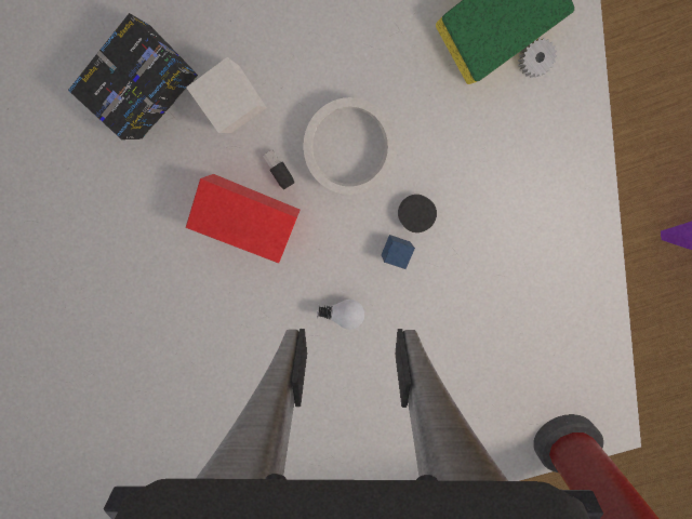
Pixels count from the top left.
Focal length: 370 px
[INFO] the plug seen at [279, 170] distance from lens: 379mm
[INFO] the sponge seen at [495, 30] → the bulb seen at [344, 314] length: 313mm
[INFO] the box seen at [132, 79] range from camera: 323mm
